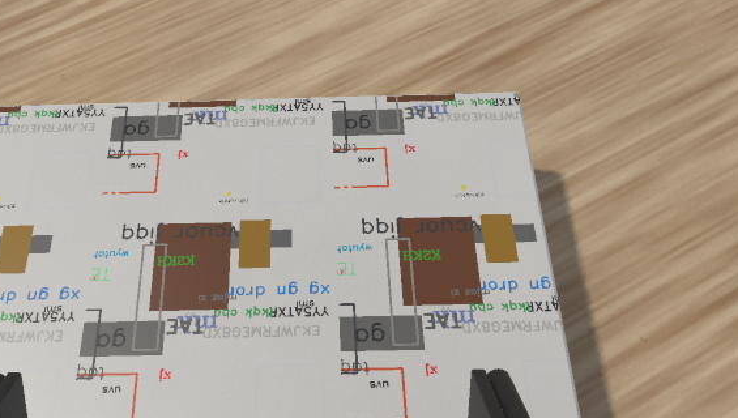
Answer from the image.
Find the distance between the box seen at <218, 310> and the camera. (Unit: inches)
Seen from the camera, the box seen at <218, 310> lies at a depth of 6.2 in.

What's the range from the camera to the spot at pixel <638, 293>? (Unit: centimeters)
Looking through the camera, the spot at pixel <638, 293> is about 20.1 cm away.

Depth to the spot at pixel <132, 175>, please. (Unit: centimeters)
In camera coordinates, the spot at pixel <132, 175> has a depth of 17.4 cm.

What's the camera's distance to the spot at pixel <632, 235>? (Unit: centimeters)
The z-distance from the camera to the spot at pixel <632, 235> is 21.0 cm.

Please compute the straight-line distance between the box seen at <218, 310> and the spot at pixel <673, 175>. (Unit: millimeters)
The box seen at <218, 310> and the spot at pixel <673, 175> sit about 135 mm from each other.

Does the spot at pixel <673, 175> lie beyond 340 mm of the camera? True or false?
False.

